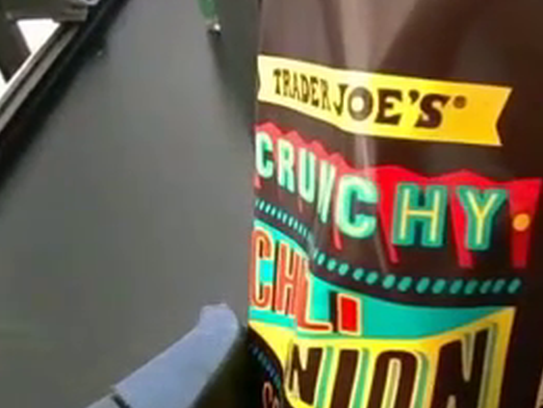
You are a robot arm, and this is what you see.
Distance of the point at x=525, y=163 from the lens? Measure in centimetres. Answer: Roughly 6.6 centimetres.
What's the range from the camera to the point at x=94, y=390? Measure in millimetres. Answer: Roughly 344 millimetres.
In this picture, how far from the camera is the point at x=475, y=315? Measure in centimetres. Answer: Roughly 6.9 centimetres.
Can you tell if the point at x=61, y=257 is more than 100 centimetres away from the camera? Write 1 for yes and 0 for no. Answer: 0
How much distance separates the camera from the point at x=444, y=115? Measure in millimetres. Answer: Roughly 66 millimetres.
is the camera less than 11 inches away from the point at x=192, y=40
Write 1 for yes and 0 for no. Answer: 0
